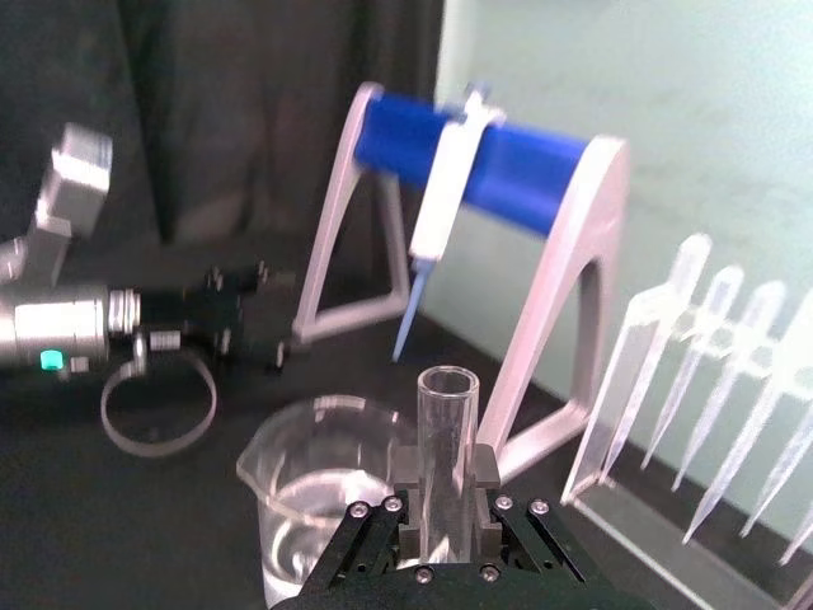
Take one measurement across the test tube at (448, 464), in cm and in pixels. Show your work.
Actual span ≈ 1.6 cm
Edges: (418, 464), (473, 464)
Apparent span = 473 - 418 = 55 px
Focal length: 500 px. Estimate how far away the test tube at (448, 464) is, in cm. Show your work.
Distance = focal length × actual span / apparent span = 500 × 1.6 / 55 = 14.5 cm
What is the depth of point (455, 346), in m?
0.622
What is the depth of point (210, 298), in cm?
41.3
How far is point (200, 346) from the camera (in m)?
0.400
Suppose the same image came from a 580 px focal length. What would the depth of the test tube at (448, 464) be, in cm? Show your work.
Distance = focal length × actual span / apparent span = 580 × 1.6 / 55 = 16.9 cm
